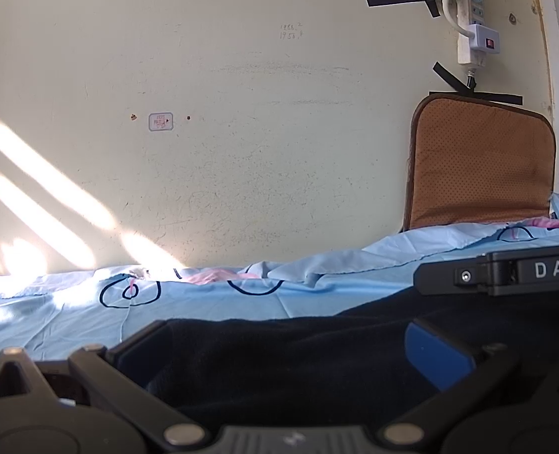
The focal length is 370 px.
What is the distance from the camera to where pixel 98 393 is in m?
0.07

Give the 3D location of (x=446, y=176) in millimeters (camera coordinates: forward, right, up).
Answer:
(550, 266, 83)

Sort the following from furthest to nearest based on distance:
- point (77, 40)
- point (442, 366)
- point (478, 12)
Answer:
point (478, 12)
point (77, 40)
point (442, 366)

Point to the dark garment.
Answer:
(300,359)

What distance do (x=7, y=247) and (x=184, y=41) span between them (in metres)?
0.41

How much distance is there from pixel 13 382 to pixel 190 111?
0.46m

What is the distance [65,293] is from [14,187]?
0.20m

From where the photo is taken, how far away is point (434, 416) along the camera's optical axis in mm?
62

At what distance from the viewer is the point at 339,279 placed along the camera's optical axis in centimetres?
42.7

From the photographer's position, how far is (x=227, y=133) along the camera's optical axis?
0.50 meters

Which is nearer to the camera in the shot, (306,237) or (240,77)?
(240,77)

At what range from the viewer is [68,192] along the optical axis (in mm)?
472

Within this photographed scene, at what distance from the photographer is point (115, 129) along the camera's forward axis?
0.47 metres

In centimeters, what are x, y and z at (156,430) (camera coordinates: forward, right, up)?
(6.0, -2.4, -3.8)

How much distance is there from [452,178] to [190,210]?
409 millimetres

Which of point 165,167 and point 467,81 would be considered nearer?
point 165,167

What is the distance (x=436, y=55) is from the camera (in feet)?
1.75

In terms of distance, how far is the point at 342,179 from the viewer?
0.54 meters

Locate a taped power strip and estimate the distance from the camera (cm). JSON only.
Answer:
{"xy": [476, 10], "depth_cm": 48.9}
